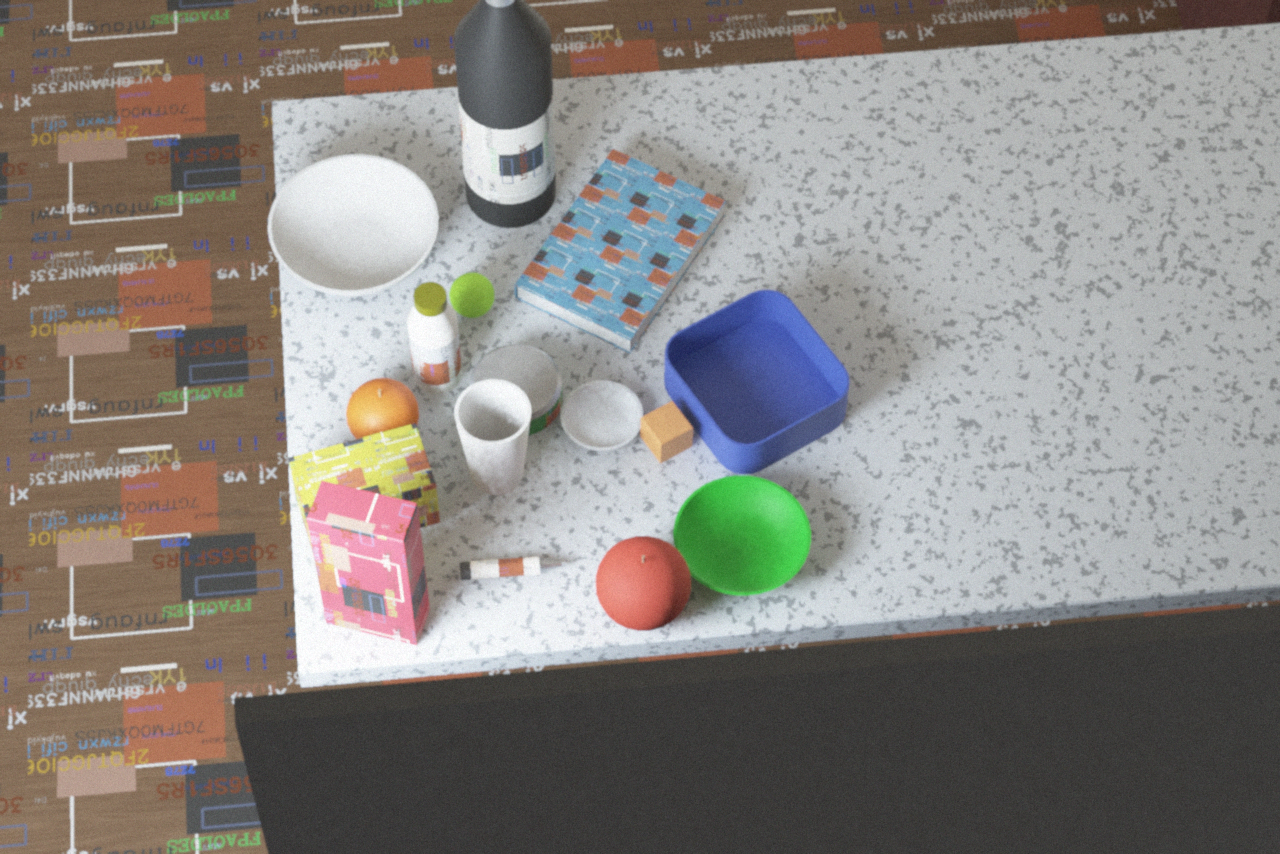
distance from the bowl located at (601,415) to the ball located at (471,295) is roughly 17 cm
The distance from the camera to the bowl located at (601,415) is 271 cm.
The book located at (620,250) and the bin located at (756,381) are 19 cm apart.
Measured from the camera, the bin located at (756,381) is 273 cm away.
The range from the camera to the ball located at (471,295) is 274 cm.
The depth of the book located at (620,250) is 279 cm.
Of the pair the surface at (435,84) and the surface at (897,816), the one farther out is the surface at (435,84).
